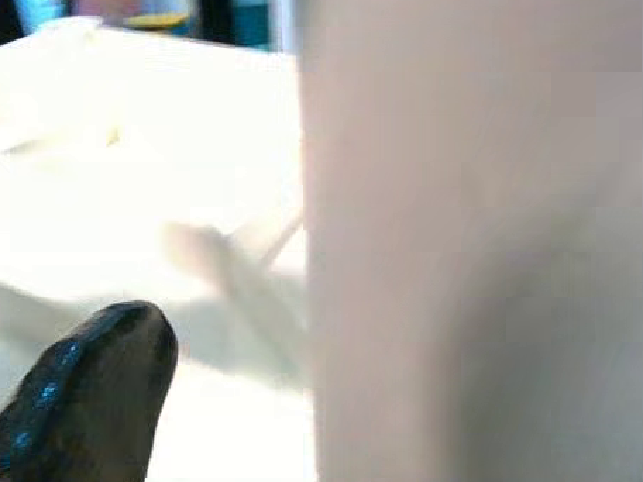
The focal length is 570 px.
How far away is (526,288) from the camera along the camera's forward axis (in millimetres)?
38

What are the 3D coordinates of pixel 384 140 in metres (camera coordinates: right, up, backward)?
(0.004, 0.006, -0.036)

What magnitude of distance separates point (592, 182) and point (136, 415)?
68mm

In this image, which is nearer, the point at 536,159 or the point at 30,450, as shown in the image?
the point at 536,159

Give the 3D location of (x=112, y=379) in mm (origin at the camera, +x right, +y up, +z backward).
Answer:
(-28, -18, -74)

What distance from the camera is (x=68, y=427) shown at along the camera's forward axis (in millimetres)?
63

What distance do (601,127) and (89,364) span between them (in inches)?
2.46

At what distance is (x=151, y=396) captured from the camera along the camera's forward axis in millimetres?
86

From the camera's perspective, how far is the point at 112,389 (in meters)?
0.073

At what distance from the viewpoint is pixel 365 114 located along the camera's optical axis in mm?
36

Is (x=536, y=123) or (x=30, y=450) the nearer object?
(x=536, y=123)

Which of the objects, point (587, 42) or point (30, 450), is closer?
point (587, 42)

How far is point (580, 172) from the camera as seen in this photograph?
0.113 feet

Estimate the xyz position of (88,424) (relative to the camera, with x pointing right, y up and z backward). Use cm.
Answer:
(-2.8, -2.2, -6.7)

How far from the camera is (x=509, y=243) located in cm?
3.7

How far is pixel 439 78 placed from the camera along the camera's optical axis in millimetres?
33

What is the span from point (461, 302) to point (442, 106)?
0.044 ft

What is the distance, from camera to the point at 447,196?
36 mm
